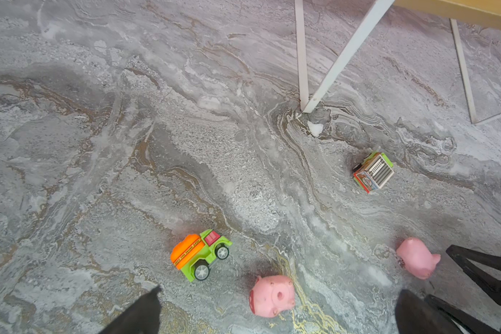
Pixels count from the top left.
[INFO] fingertips to the pig at (272, 296) along approach axis: 8.4 centimeters
